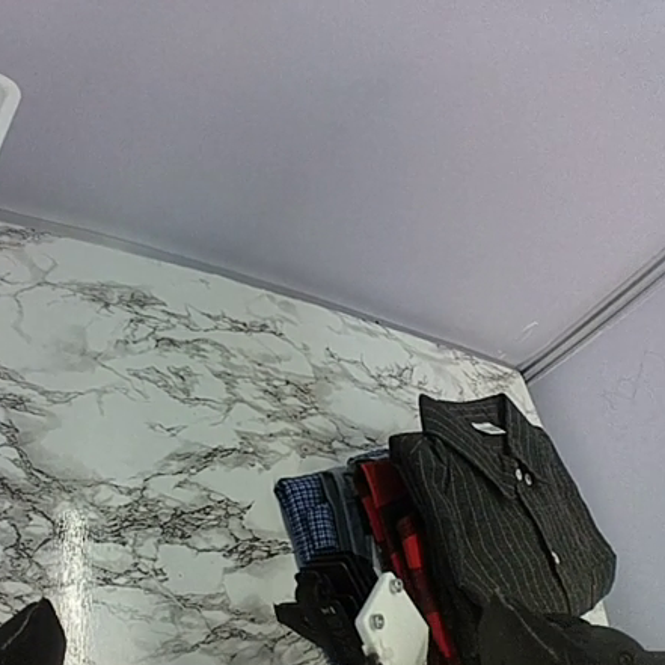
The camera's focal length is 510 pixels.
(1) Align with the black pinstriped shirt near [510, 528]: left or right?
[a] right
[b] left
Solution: a
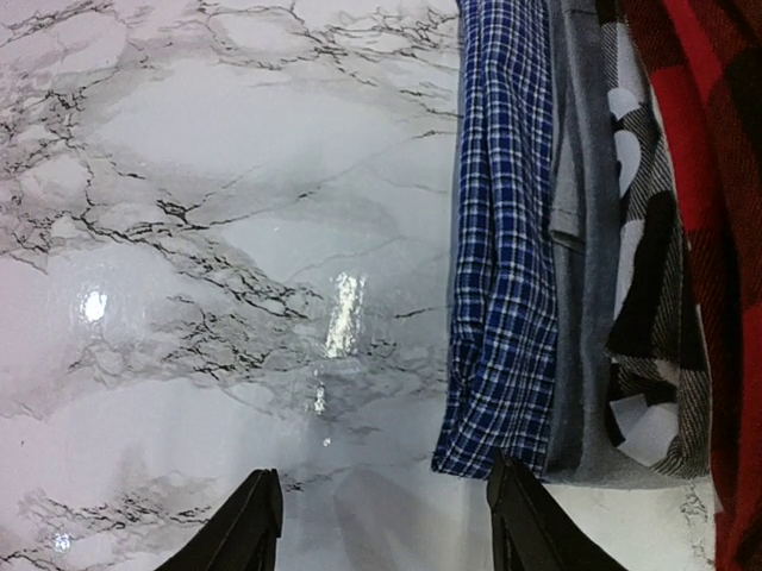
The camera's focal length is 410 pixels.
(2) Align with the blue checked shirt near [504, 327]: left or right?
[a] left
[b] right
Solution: b
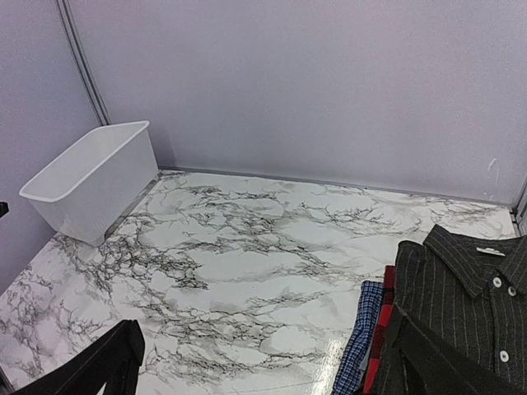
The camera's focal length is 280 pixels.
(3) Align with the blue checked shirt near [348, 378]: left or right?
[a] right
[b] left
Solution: a
